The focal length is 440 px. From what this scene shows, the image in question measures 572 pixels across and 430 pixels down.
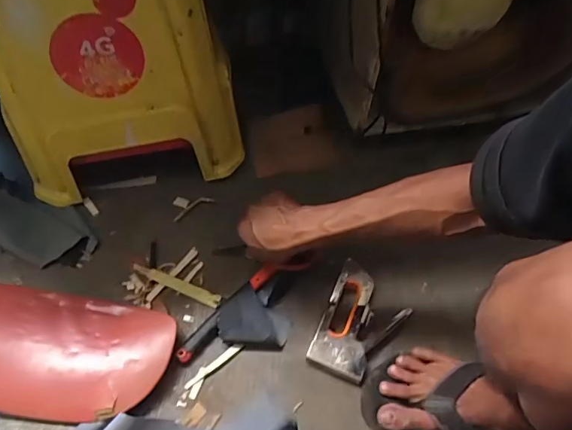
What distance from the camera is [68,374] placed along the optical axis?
0.578 metres

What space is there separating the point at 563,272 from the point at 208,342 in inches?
18.87

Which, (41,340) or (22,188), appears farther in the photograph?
(22,188)

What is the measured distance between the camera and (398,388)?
0.590 metres

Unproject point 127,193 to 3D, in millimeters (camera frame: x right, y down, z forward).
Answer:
(-286, -39, 776)

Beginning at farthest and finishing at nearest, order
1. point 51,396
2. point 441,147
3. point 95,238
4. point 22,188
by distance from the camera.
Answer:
point 441,147 → point 22,188 → point 95,238 → point 51,396

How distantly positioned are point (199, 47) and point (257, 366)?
458mm

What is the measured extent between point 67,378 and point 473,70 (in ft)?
2.674

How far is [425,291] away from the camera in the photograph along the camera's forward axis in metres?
0.704

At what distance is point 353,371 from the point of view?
0.605 meters

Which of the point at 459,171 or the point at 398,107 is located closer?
the point at 459,171

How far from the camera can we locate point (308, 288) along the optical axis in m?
0.698

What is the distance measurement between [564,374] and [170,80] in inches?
22.63

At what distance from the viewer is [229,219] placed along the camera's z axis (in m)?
0.775

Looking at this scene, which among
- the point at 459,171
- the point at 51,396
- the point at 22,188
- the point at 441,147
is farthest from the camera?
the point at 441,147

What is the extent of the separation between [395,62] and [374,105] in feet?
0.241

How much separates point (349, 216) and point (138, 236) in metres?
0.392

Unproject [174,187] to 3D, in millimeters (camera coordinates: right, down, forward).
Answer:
(-204, -49, 791)

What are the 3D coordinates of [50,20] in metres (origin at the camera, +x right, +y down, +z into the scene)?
(-0.277, -0.228, 0.508)

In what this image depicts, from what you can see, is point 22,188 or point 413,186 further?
point 22,188

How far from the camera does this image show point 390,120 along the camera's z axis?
80.2cm

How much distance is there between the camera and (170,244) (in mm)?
742

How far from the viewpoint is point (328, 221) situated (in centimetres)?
53.6
